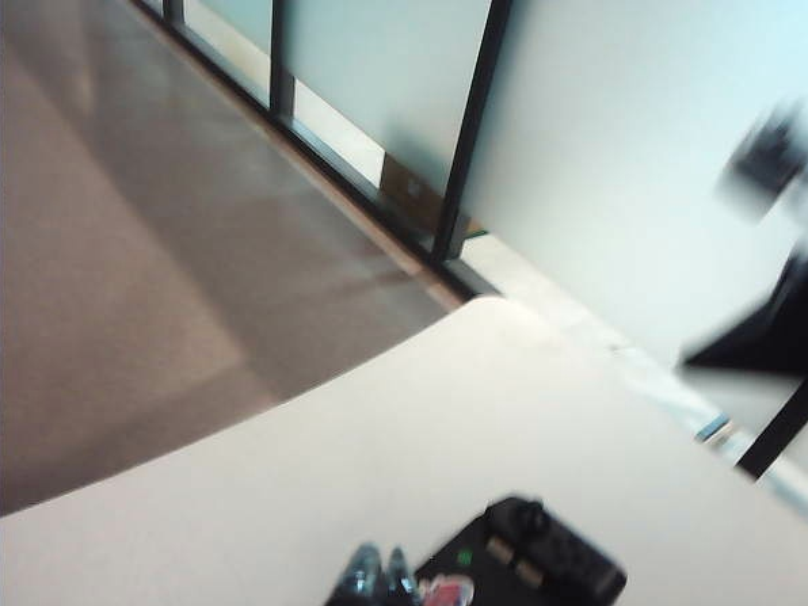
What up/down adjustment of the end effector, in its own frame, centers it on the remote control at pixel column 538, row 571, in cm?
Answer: 27.4 cm down
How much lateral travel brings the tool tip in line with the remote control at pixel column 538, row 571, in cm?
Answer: 7.4 cm to the right
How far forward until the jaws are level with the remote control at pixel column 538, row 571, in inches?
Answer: about 8.9 in
